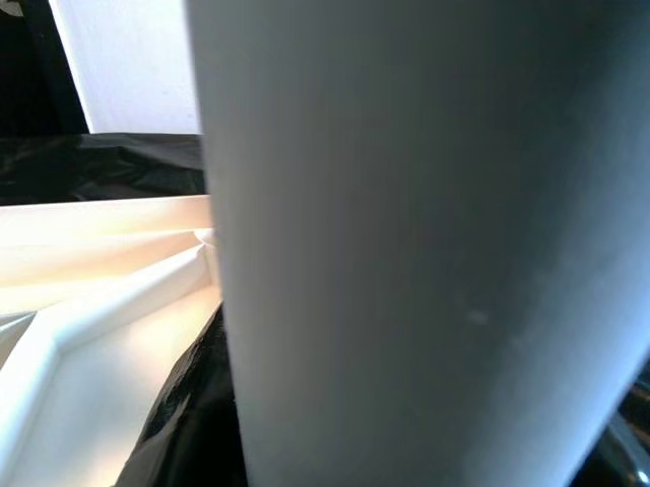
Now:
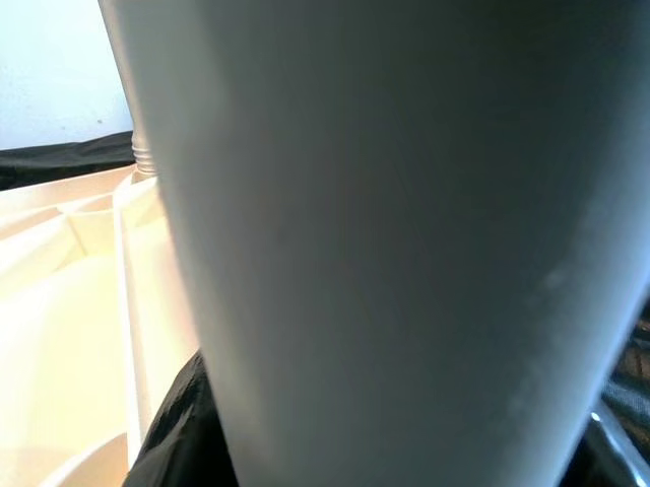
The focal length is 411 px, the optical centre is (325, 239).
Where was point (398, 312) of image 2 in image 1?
out of view
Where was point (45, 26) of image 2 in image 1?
[164, 40]
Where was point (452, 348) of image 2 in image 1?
out of view
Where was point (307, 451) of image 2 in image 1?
out of view
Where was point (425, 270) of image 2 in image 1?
out of view
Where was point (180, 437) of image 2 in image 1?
on the gripper
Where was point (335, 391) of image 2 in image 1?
out of view
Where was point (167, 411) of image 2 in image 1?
on the gripper
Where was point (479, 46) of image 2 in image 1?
out of view
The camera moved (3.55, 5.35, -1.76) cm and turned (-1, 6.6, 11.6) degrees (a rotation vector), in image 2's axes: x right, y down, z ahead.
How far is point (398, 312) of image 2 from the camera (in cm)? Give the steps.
Same point in image 1: out of view, so can't triangulate
Estimated depth ≈ 4.9 cm
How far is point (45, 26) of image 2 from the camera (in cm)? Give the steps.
Same point in image 1: (164, 40)
Lens distortion: small
Corrected for the turn = (164, 40) rotated by (1, -6.6, -11.6) degrees = (64, 63)
Disparity in y = 63 − 26 = 37 px
Pixels from centre = 63 − 239 = -176 px
Depth = (focal length × move down − pixels from centre × move ahead) / disparity = (411 × 5.35 − (-176) × (-1.76)) / 37 = (2198.85 − 309.76) / 37 = 1889.09 / 37 = 51.1 cm
